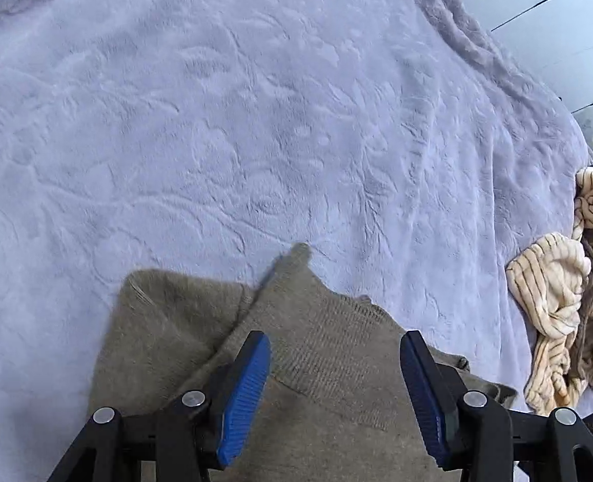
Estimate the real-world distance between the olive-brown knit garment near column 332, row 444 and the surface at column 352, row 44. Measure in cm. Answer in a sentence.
The straight-line distance between the olive-brown knit garment near column 332, row 444 and the surface at column 352, row 44 is 43.3 centimeters.
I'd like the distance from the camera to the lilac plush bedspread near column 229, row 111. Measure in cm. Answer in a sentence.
The scene depth at the lilac plush bedspread near column 229, row 111 is 23.3 centimeters.
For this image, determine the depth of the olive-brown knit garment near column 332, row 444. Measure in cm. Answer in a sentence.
Measured from the camera, the olive-brown knit garment near column 332, row 444 is 17.9 centimeters away.
